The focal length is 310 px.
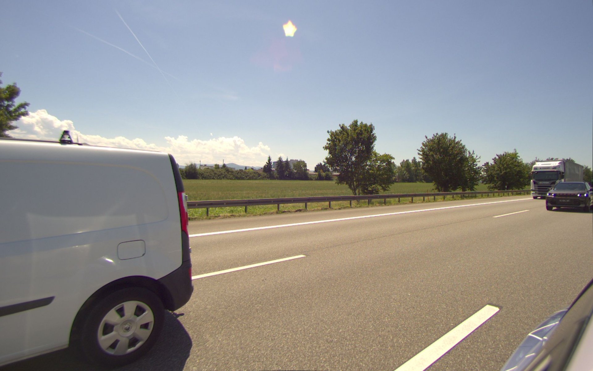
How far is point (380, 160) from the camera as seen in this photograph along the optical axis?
32464 mm

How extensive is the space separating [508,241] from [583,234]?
310 cm

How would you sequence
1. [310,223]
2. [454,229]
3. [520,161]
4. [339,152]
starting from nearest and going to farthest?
[454,229] < [310,223] < [339,152] < [520,161]

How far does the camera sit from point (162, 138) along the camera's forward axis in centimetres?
296

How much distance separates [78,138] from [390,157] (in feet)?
97.7

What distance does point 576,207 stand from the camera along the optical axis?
60.4 ft

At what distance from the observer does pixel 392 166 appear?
3118 centimetres

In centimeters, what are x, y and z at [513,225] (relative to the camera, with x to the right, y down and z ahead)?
(764, 146, 1062)

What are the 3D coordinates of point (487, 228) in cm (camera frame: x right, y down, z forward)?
(633, 147, 997)

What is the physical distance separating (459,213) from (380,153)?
17.0 m

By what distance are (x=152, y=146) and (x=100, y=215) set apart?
78 centimetres

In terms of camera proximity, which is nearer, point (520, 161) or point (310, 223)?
point (310, 223)

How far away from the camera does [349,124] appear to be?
2826cm

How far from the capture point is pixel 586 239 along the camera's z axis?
314 inches

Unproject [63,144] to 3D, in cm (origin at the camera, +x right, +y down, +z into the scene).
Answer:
(-201, -32, 270)

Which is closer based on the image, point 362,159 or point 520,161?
point 362,159

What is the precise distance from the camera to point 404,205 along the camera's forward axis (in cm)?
1982

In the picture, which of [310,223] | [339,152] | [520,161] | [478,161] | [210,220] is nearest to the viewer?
[310,223]

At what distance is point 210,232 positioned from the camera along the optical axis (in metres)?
9.66

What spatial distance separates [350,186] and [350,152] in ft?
11.2

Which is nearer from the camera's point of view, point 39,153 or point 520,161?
point 39,153

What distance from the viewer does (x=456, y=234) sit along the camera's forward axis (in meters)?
8.80

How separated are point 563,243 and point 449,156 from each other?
34946 mm
